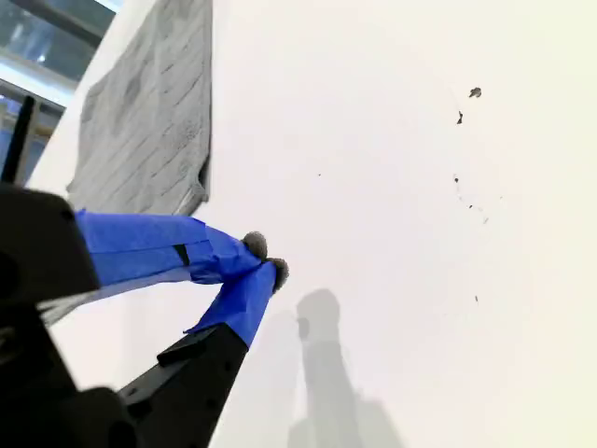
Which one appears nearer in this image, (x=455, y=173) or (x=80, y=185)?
(x=455, y=173)

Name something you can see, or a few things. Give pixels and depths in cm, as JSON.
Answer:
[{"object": "towel", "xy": [150, 122], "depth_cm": 32.8}]

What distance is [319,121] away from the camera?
17.6 centimetres

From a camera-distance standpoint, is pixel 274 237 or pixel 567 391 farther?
pixel 274 237

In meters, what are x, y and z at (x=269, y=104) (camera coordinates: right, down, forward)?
(-0.016, -0.059, 0.210)

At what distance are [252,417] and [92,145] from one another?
37.0 centimetres

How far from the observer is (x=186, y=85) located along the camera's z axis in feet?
0.976

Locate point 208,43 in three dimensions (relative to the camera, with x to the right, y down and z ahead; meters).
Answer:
(-0.064, -0.123, 0.289)

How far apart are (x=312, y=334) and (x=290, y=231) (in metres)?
0.043

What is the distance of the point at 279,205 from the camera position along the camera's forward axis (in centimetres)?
18.0

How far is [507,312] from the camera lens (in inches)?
4.02

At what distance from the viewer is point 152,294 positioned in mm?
247

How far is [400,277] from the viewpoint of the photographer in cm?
12.6

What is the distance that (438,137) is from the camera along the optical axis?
0.130m

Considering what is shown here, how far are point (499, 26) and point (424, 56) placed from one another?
0.025 meters

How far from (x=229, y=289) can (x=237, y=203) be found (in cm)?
9.2

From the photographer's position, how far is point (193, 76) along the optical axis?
292 millimetres

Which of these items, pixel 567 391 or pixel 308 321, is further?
pixel 308 321
